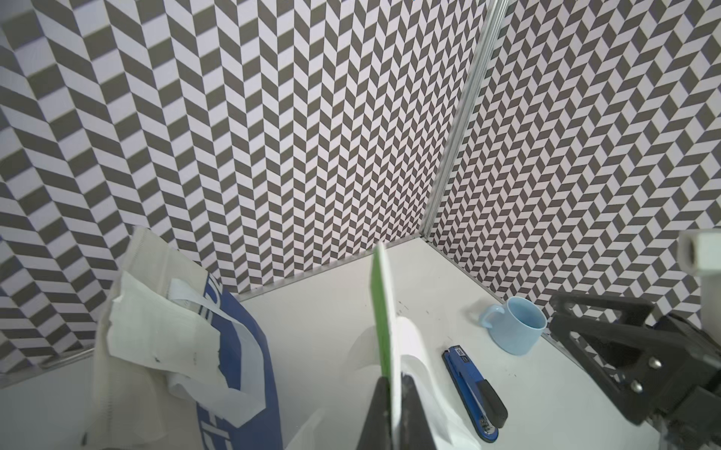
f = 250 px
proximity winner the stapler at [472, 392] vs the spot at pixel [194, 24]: the spot at pixel [194, 24]
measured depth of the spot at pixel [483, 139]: 69.1 cm
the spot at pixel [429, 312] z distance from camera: 63.1 cm
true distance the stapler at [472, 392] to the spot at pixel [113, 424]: 46.4 cm
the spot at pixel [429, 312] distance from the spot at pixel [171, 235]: 54.1 cm
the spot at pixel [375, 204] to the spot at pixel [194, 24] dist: 45.7 cm
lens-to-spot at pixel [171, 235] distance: 40.7 cm
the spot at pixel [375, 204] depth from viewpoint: 68.1 cm
